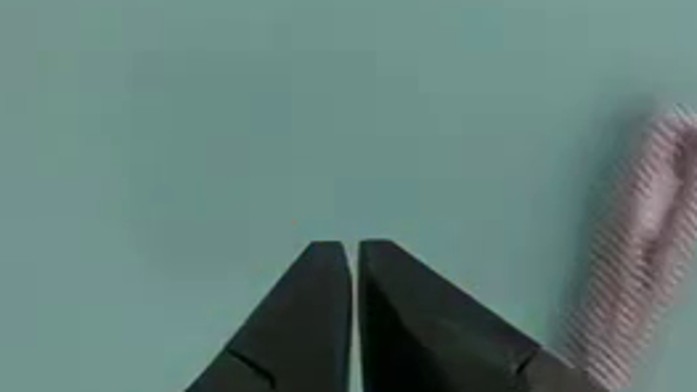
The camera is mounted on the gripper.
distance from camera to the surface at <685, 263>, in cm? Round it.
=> ~25 centimetres
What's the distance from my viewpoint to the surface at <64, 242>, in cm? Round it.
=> ~24 centimetres
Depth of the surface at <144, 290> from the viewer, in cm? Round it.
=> ~24 centimetres
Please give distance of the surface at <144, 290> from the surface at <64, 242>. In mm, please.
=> ~26 millimetres
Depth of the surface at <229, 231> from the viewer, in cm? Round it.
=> ~24 centimetres
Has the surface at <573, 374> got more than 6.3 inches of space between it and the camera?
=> nope
